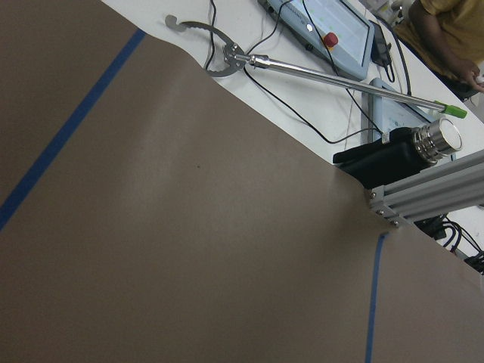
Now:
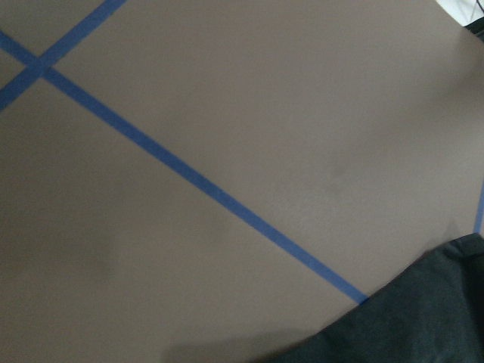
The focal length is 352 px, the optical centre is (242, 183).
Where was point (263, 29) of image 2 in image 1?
[120, 276]
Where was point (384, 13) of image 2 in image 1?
[254, 191]
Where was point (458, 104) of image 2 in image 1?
[337, 260]
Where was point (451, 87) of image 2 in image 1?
[328, 244]
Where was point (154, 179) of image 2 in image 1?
out of view
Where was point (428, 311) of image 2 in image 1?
out of view
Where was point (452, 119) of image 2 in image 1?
[332, 281]
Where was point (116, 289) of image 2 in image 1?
out of view
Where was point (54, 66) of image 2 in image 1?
out of view
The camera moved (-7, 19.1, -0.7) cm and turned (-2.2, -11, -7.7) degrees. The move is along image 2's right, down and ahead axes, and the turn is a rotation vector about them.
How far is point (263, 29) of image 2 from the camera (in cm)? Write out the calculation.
In image 1: (120, 276)
Lens distortion: small
Corrected for the turn = (120, 276) rotated by (2.2, 11, 7.7) degrees = (183, 246)
Shift in y = 246 - 29 = 217 px
Pixels from centre = 246 - 183 = 63 px
Depth = (focal length × move down - pixels from centre × move ahead) / shift = (352 × 19.1 - 63 × (-0.7)) / 217 = (6723.2 - (-44.1)) / 217 = 6767.3 / 217 = 31.2 cm
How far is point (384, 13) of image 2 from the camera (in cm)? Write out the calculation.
In image 1: (254, 191)
Lens distortion: small
Corrected for the turn = (254, 191) rotated by (2.2, 11, 7.7) degrees = (322, 184)
Shift in y = 184 - 13 = 171 px
Pixels from centre = 184 - 183 = 1 px
Depth = (focal length × move down - pixels from centre × move ahead) / shift = (352 × 19.1 - 1 × (-0.7)) / 171 = (6723.2 - (-0.7)) / 171 = 6723.9 / 171 = 39.3 cm
